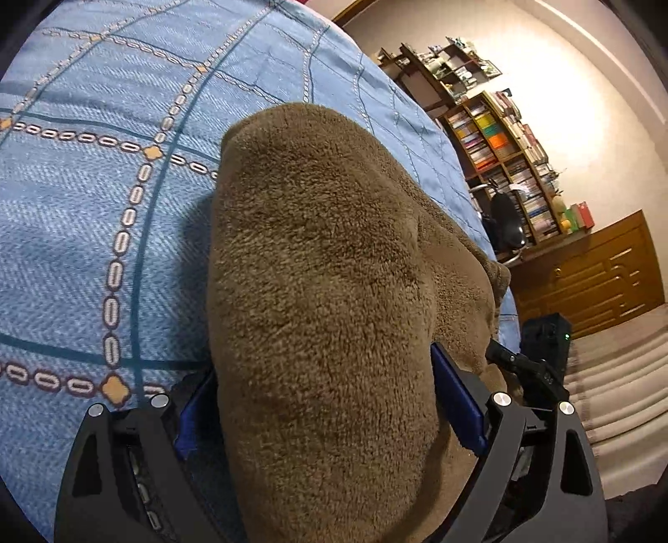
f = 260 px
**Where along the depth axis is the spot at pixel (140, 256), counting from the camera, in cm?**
around 10.4 centimeters

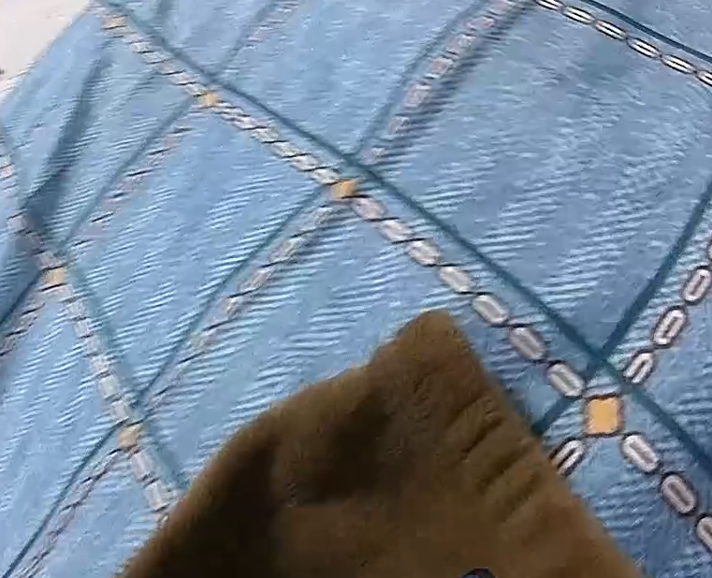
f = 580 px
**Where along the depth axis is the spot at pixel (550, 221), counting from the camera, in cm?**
around 18.3 centimeters

